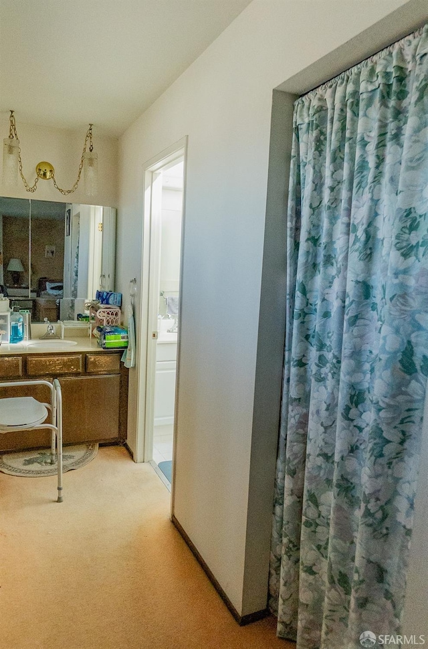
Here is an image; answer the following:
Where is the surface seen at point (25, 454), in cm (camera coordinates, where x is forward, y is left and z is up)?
(332, 141, -97)

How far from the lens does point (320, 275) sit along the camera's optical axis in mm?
1595

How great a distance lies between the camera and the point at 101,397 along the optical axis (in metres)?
3.44

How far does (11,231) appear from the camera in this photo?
347 cm

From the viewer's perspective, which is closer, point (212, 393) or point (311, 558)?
point (311, 558)

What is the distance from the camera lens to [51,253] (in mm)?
3607

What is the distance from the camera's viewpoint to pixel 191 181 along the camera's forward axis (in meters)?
2.29

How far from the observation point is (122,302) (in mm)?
3551

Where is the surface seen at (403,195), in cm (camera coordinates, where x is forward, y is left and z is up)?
(125, -53, 36)

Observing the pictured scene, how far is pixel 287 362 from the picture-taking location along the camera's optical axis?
70.3 inches

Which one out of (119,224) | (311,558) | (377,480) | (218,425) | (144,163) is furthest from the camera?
(119,224)

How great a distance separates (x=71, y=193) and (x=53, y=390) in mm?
1693

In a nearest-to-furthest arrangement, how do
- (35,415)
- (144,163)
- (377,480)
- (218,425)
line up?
(377,480), (218,425), (35,415), (144,163)

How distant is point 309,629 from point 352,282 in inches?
50.6

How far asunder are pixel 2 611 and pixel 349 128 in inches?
90.7

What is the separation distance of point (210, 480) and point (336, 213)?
4.41ft

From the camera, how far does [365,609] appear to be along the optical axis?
1374 millimetres

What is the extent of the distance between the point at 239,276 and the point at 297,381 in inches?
19.4

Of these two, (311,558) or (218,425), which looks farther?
(218,425)

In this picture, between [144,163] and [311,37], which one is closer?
[311,37]

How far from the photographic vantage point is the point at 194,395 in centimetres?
228

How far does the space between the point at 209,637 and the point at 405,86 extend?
2.08 metres

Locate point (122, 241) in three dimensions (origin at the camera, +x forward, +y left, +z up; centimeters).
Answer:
(357, 74, 67)
